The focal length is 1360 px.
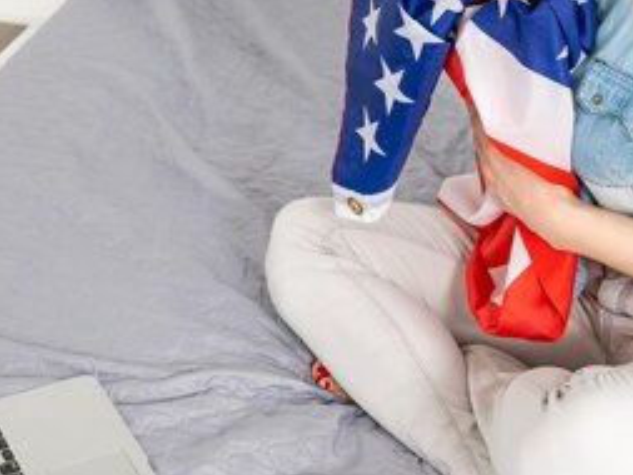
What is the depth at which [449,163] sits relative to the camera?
69.2 inches

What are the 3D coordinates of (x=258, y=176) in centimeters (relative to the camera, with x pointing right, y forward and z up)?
(-7, 171, 8)

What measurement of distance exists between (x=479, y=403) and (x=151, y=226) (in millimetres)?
482

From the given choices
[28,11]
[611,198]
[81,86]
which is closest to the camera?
[611,198]

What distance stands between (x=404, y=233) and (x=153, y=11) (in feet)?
2.29

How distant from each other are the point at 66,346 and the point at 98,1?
0.81 meters

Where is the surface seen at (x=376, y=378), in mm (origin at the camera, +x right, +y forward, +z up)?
(59, 1350, -140)

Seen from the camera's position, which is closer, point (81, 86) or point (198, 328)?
point (198, 328)

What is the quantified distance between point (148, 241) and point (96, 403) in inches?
11.5

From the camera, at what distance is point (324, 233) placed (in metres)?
1.47

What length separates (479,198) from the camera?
1.52m

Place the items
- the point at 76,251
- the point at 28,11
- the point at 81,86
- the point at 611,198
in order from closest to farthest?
the point at 611,198, the point at 76,251, the point at 81,86, the point at 28,11

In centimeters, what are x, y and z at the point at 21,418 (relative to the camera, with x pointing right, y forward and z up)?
(-29, 130, -18)

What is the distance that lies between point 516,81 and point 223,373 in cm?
41

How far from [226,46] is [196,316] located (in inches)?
24.4

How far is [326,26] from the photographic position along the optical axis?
1.98m

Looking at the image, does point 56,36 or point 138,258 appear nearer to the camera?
point 138,258

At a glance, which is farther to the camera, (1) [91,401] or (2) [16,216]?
(2) [16,216]

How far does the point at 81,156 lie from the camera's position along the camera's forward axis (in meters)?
1.71

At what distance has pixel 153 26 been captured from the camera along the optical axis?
6.54ft

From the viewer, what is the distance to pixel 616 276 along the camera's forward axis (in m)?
1.38

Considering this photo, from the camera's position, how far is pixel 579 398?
3.90 ft

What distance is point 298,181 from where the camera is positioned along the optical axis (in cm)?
170
